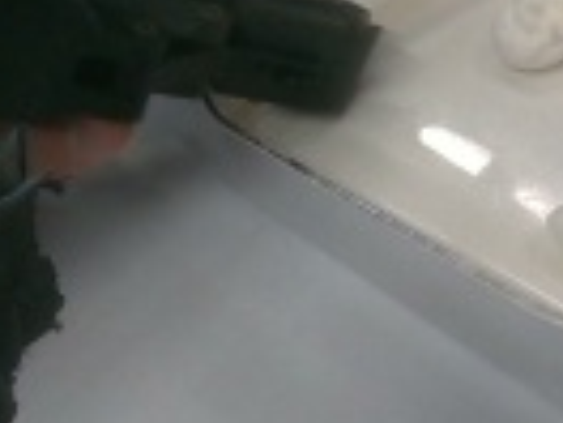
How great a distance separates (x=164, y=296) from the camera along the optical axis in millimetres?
233

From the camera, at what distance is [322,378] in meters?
0.205

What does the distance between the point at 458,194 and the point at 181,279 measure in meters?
0.072

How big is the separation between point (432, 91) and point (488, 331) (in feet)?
0.221

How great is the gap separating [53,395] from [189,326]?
0.037m

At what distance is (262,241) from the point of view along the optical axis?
9.09 inches

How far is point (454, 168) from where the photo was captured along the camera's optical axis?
0.718ft

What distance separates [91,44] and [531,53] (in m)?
0.105

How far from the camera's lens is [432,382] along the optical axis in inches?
7.67

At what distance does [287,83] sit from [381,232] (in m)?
0.044

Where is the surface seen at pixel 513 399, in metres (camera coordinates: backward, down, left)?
(-0.187, 0.037, -0.046)

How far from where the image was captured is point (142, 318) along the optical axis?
23.2 cm

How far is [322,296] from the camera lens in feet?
0.709

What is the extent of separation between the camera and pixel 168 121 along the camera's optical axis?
26.7cm

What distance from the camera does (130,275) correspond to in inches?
9.48

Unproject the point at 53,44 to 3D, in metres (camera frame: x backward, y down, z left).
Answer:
(-0.187, -0.034, 0.046)

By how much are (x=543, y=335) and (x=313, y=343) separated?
0.165 ft

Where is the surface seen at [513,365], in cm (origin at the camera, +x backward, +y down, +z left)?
(-19.0, 3.1, -4.7)
